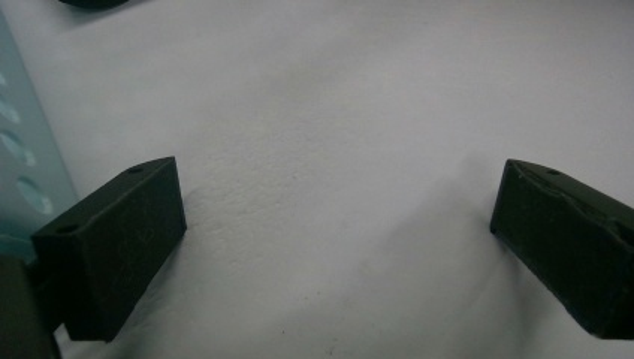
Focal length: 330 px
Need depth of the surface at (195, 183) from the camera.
about 4.0 in
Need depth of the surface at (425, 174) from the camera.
about 4.1 in
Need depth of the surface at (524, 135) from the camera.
about 4.4 in
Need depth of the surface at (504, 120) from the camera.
about 4.5 in
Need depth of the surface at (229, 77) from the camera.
about 4.7 in
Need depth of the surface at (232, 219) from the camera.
about 3.9 in
